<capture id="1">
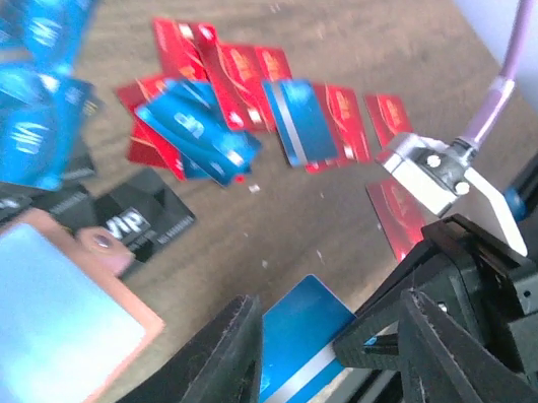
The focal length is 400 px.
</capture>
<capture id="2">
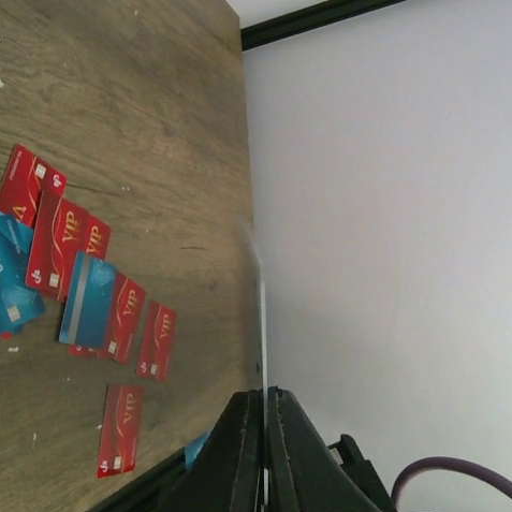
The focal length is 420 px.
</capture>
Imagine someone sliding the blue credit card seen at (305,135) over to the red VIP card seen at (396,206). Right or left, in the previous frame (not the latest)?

Right

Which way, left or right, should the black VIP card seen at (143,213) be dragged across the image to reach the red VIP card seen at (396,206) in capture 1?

Right

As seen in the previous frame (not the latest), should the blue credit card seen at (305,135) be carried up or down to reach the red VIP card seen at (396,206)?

Down

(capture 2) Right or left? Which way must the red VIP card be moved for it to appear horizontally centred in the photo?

Right

